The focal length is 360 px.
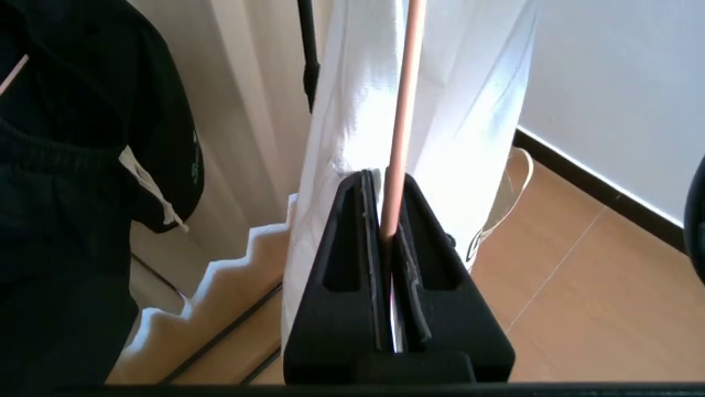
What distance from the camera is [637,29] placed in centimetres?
100.1

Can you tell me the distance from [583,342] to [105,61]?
137.7 centimetres

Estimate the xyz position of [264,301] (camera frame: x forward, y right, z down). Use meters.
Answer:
(1.224, -0.290, 0.356)

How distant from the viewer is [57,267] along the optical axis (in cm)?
34.8

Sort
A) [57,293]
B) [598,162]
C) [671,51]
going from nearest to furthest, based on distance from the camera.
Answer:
[57,293]
[671,51]
[598,162]

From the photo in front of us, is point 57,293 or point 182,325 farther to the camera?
point 182,325

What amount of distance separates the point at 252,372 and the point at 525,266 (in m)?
0.987

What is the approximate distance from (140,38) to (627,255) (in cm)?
156.2

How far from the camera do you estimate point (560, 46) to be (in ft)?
3.910

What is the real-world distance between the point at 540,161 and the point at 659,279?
0.590 m

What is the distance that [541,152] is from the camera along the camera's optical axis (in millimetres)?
1481

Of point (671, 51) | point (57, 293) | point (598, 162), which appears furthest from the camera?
point (598, 162)

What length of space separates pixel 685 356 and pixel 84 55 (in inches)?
63.04

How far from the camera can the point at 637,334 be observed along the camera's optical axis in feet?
3.637

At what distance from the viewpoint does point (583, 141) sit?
4.318ft

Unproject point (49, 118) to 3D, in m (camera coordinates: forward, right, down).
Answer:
(0.359, -0.305, -0.081)

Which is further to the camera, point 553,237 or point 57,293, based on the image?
point 553,237

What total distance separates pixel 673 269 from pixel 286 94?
1414mm

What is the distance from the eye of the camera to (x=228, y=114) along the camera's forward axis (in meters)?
0.834

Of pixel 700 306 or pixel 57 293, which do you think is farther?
pixel 700 306

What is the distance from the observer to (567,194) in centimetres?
142.1

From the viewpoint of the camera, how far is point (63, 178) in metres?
0.319

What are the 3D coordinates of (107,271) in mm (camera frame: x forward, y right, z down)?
(415, -284, 87)
